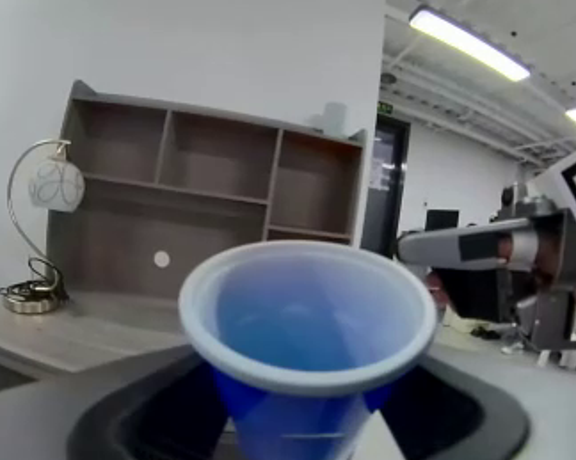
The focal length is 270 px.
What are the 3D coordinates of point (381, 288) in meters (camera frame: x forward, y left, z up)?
(0.080, -0.029, -0.018)

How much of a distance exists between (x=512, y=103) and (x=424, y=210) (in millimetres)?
1875

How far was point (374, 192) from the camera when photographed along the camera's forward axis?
347.7 centimetres

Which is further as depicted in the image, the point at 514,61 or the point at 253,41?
the point at 514,61

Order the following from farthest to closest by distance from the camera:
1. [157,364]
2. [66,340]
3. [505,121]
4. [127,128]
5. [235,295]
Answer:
[505,121] > [127,128] > [66,340] > [235,295] > [157,364]

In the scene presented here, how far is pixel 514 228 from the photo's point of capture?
163mm

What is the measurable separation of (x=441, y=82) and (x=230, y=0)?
265.5 cm

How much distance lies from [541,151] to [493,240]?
17.909 ft

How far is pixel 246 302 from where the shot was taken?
9.5 cm

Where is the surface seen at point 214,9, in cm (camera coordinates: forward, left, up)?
(75.0, 26.2, 76.3)

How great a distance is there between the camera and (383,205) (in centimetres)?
352.1

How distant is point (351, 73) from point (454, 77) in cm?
251.1

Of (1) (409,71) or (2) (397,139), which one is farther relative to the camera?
(2) (397,139)

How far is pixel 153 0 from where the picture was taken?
2.326ft

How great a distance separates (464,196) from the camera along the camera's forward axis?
3688 millimetres

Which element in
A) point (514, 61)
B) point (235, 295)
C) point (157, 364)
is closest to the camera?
point (157, 364)

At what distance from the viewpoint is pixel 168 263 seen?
0.809 metres

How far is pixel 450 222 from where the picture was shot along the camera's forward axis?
286.3cm

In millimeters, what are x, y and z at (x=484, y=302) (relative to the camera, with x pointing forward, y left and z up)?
(206, -176, -68)

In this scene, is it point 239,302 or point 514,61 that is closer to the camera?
point 239,302

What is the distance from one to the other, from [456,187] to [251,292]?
4428 millimetres

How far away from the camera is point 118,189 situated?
75.4cm

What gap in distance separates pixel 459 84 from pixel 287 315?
11.339ft
